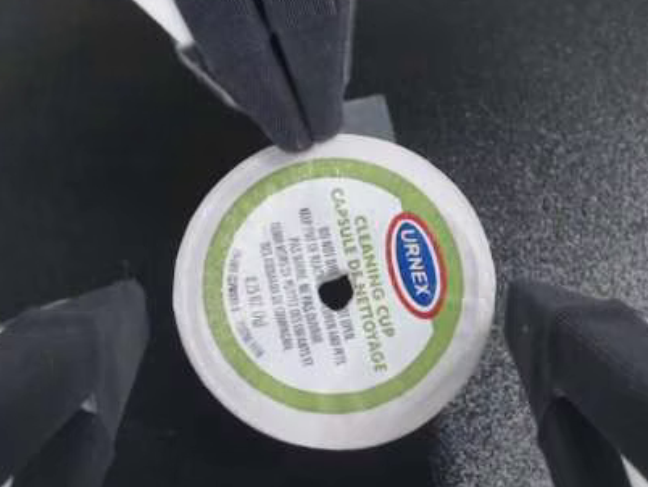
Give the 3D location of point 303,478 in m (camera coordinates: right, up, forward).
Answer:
(-0.004, -0.044, 0.190)

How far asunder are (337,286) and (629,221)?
71 mm

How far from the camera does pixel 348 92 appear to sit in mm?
208

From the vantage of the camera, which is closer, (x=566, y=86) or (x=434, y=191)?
(x=434, y=191)

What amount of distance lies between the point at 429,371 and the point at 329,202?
3.1 centimetres

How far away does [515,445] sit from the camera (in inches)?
7.51

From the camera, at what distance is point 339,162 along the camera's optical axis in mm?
164

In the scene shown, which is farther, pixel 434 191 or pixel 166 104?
pixel 166 104

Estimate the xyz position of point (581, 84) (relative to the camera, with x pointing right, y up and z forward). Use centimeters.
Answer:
(5.2, 3.2, 20.7)

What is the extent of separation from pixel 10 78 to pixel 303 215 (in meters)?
0.082

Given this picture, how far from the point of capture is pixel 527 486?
18.9cm

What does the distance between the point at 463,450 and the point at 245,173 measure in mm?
68

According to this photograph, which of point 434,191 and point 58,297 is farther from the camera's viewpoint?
point 58,297

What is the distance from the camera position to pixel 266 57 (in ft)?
0.473

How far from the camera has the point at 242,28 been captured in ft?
0.457

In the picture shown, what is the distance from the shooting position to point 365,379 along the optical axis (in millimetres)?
157

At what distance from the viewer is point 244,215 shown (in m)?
0.163

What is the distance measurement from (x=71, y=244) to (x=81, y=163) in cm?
1.7

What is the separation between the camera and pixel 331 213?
163 mm

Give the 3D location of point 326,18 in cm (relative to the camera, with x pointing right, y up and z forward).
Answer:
(0.0, 3.1, 14.0)

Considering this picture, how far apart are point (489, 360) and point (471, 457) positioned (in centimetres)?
1.8
